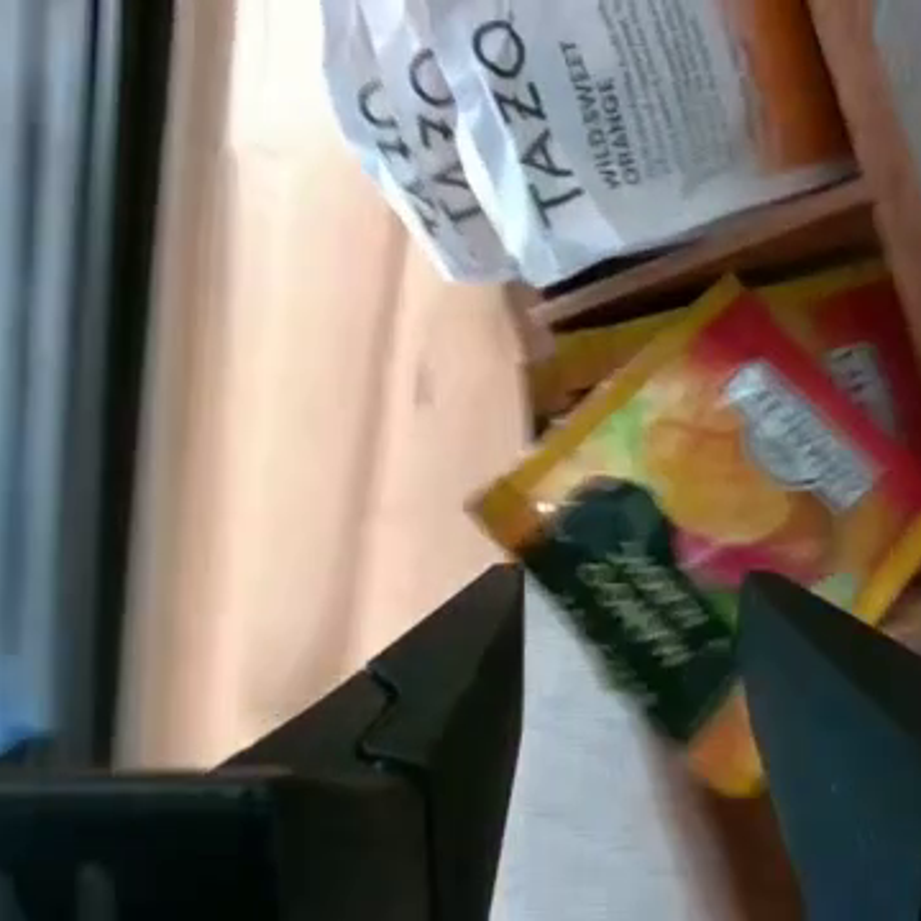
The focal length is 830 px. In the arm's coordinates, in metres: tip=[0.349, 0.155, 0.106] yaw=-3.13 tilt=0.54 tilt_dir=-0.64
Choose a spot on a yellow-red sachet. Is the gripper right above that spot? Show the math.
Yellow-red sachet: at (771, 446)
Going straight down, the gripper lands at: (708, 581)
Error right in the picture: about 0.008 m
Error up in the picture: about 0.022 m
Picture right, in the arm's axes = (cos(yaw), sin(yaw)) = (cos(-3.13), sin(-3.13)) = (-1.000, -0.012)
Picture up, in the arm's axes = (-sin(yaw), cos(yaw)) = (0.012, -1.000)
Move = error right * picture right + error up * picture up = 0.008 * (-1.000, -0.012) + 0.022 * (0.012, -1.000) = (-0.008, -0.022) m
Target = tip + move = (0.349, 0.155) + (-0.008, -0.022) = (0.341, 0.133) m
Distance to move = sqrt((-0.008)^2 + (-0.022)^2) = 0.023 m
Lined up (within 0.02 m)? 0.023 >= 0.02, so no
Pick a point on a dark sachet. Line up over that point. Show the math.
Dark sachet: at (630, 610)
Going straight down, the gripper lands at: (708, 581)
Error right in the picture: about -0.011 m
Error up in the picture: about -0.004 m
Picture right, in the arm's axes = (cos(yaw), sin(yaw)) = (cos(-3.13), sin(-3.13)) = (-1.000, -0.012)
Picture up, in the arm's axes = (-sin(yaw), cos(yaw)) = (0.012, -1.000)
Move = error right * picture right + error up * picture up = -0.011 * (-1.000, -0.012) + (-0.004) * (0.012, -1.000) = (0.011, 0.004) m
Target = tip + move = (0.349, 0.155) + (0.011, 0.004) = (0.360, 0.159) m
Distance to move = sqrt(0.011^2 + 0.004^2) = 0.012 m
Lined up before the move (within 0.02 m)? 0.012 < 0.02, so yes
